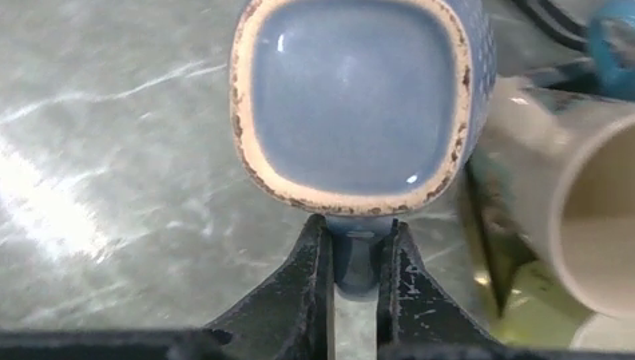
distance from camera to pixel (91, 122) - 33.7 cm
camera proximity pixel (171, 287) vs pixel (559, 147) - pixel (559, 147)
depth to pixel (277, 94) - 10.1 cm
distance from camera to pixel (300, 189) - 10.5 cm
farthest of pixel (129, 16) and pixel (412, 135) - pixel (129, 16)
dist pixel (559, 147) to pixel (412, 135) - 14.8 cm
